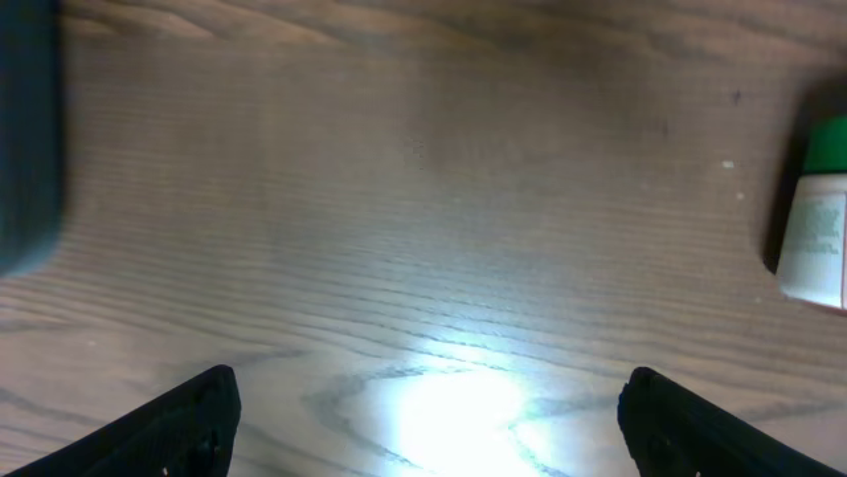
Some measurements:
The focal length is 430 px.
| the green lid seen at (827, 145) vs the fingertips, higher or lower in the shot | Higher. |
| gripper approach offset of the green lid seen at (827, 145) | 124 mm. |
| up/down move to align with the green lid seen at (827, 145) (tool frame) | 25 mm up. |
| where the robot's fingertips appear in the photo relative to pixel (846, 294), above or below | Below. |
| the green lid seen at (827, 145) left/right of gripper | Right. |
